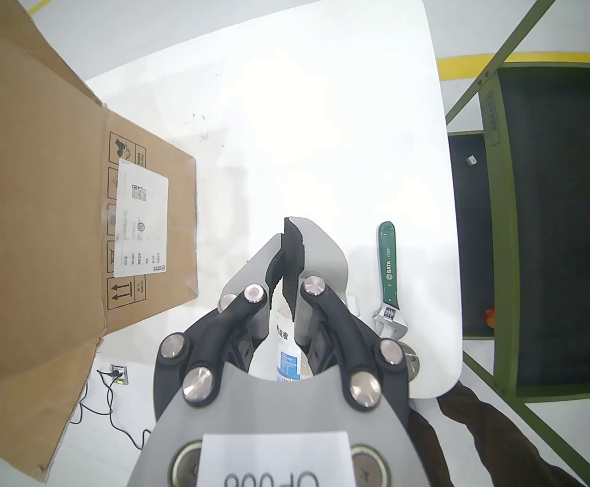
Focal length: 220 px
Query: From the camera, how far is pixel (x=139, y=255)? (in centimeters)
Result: 25.9 centimeters, roughly.
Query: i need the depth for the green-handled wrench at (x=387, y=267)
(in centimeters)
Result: Roughly 28.8 centimeters from the viewpoint.
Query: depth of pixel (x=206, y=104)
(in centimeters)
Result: About 37.2 centimeters.
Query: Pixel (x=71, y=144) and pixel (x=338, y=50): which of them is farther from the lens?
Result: Pixel (x=338, y=50) is more distant.
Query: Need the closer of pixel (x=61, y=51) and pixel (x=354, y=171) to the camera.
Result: It's pixel (x=354, y=171).
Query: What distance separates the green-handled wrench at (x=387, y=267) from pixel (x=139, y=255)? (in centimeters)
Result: Approximately 31.0 centimeters.
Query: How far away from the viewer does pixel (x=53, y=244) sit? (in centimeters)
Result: Somewhere near 16.5 centimeters.
